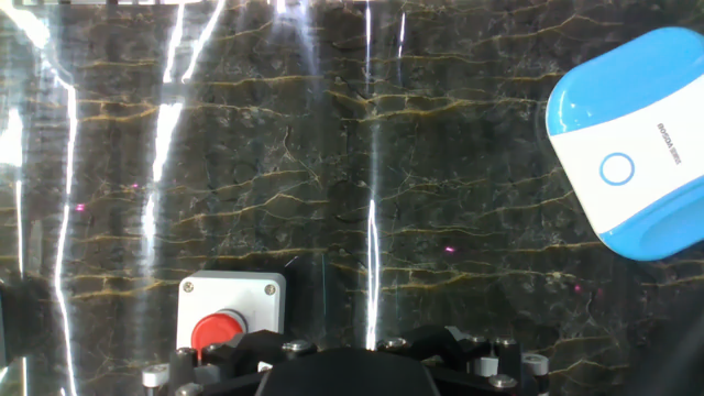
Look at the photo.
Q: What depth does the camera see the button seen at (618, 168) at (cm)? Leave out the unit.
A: 39.8
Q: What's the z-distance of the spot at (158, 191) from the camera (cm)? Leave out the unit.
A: 42.0
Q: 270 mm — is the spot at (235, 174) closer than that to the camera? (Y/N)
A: N.
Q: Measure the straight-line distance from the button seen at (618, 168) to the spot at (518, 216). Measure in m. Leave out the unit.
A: 0.085
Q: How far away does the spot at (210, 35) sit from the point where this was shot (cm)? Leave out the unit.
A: 42.0
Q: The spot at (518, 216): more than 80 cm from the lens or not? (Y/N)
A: N.
